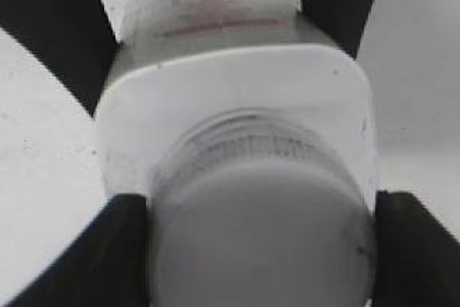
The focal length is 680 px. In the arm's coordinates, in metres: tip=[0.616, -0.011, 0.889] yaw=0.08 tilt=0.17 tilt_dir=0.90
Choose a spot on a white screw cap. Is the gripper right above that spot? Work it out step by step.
White screw cap: at (256, 274)
Going straight down, the gripper lands at: (263, 245)
Gap right in the image ~ -0.002 m
Gap up in the image ~ -0.001 m
Image right, in the arm's axes = (cos(yaw), sin(yaw)) = (cos(0.08), sin(0.08)) = (0.997, 0.080)
Image up, in the arm's axes = (-sin(yaw), cos(yaw)) = (-0.080, 0.997)
Move = gap right * image right + gap up * image up = -0.002 * (0.997, 0.080) + (-0.001) * (-0.080, 0.997) = (-0.002, -0.001) m
Target = tip + move = (0.616, -0.011) + (-0.002, -0.001) = (0.614, -0.012) m
Length of the move = sqrt((-0.002)**2 + (-0.001)**2) = 0.002 m
Lined up (within 0.02 m)? 0.002 < 0.02, so yes
